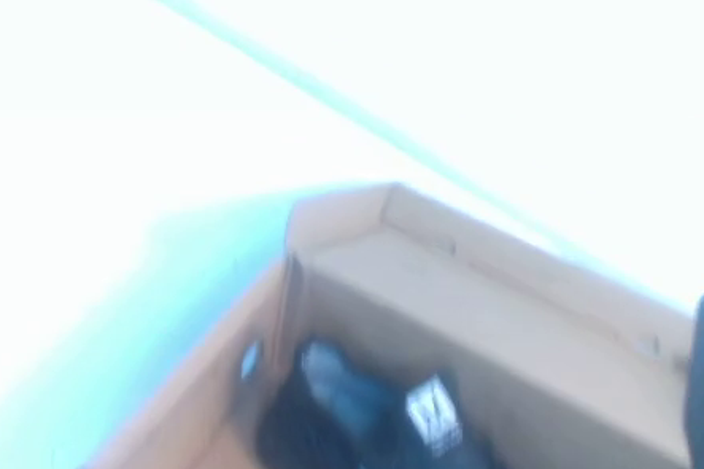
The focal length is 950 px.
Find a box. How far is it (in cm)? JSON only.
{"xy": [564, 360], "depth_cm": 68.9}
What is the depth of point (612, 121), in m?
0.759
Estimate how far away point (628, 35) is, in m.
0.705
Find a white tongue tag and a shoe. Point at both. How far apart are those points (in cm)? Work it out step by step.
White tongue tag: at (431, 410), depth: about 60.0 cm
Shoe: at (356, 442), depth: about 61.7 cm
Difference across the image: about 5.3 cm
Depth difference = 61.7 - 60.0 = 1.7 cm
Total distance = sqrt(difference across the image^2 + depth difference^2) = sqrt(5.3^2 + 1.7^2) = 5.6 cm
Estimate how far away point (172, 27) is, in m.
1.039
